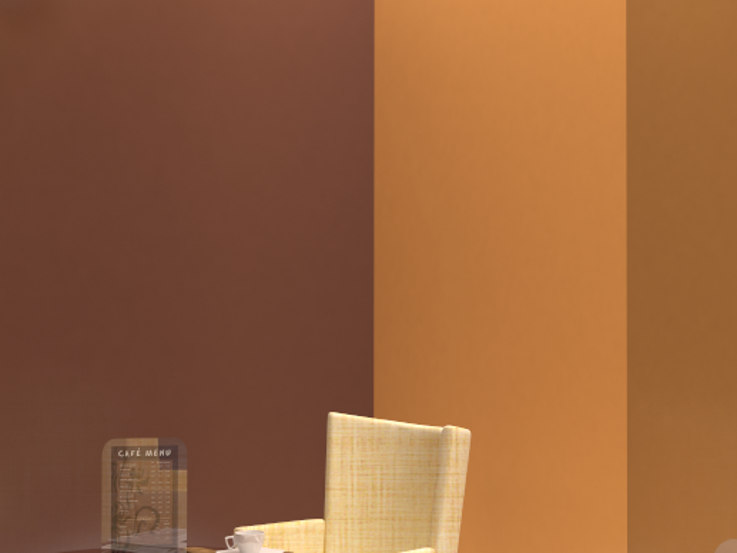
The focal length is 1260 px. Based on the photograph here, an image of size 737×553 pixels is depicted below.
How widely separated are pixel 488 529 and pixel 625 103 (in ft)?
5.34

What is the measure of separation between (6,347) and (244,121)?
1.28 meters

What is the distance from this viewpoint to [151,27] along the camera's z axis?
4.80 meters

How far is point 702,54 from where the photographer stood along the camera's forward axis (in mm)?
3765

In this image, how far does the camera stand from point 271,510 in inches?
197

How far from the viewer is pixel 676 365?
3818 millimetres

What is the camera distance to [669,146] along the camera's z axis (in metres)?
3.87

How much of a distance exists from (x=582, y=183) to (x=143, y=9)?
179 centimetres

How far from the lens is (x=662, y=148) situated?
390 cm

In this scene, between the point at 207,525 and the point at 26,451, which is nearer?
the point at 26,451

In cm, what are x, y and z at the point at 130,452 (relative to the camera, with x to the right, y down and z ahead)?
(-60, 44, 319)

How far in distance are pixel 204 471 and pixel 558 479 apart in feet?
4.60

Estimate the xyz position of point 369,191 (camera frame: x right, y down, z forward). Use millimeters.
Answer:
(7, -354, 5304)

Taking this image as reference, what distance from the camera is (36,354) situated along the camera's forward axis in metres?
4.50

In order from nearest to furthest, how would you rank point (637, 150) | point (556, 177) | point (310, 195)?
point (637, 150) → point (556, 177) → point (310, 195)

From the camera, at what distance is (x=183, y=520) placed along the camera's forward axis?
3.20 meters

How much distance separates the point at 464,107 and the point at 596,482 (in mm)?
1530

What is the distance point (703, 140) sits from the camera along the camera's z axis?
3749mm

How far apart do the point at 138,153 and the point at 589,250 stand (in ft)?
5.68

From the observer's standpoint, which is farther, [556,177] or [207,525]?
[207,525]

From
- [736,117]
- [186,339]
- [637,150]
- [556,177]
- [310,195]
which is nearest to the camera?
[736,117]

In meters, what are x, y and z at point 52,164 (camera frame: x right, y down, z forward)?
(-1.12, -0.40, 4.56)
